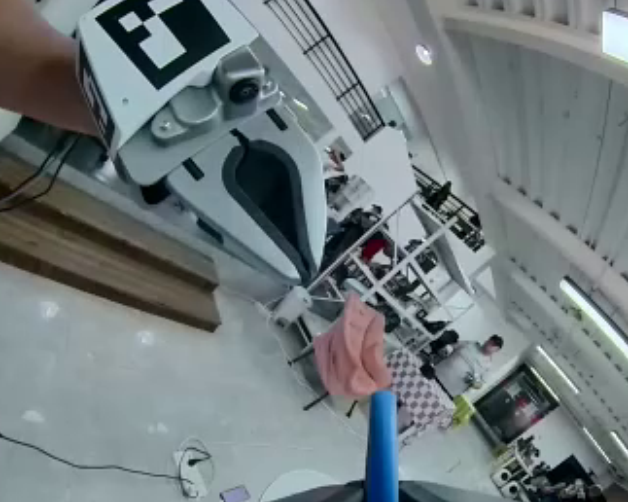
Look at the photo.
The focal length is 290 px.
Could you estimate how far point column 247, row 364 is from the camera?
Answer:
About 347.5 centimeters.
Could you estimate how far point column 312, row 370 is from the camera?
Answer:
About 449.8 centimeters.
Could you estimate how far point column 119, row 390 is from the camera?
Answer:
About 201.5 centimeters.
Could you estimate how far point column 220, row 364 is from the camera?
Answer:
About 312.1 centimeters.
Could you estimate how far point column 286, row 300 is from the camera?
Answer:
About 496.2 centimeters.
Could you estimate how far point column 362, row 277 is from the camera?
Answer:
About 520.9 centimeters.
